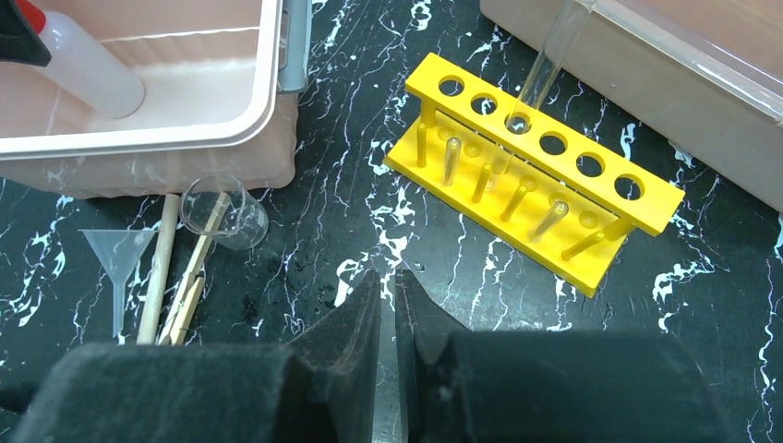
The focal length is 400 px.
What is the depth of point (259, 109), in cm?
27.4
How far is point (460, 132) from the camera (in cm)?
40.5
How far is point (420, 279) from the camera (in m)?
0.376
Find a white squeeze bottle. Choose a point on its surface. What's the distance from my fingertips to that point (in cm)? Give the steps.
Where the fingertips would meet: at (370, 273), depth ≈ 14.9 cm
White squeeze bottle: at (85, 69), depth ≈ 39.2 cm
Forward = object depth - fingertip depth = 39.2 - 14.9 = 24.3 cm
Right of the fingertips ≈ -29.6 cm
Down from the fingertips ≈ -17.2 cm
Distance = √(forward² + right² + down²) = √(24.3² + (-29.6)² + (-17.2)²) = 42.0 cm
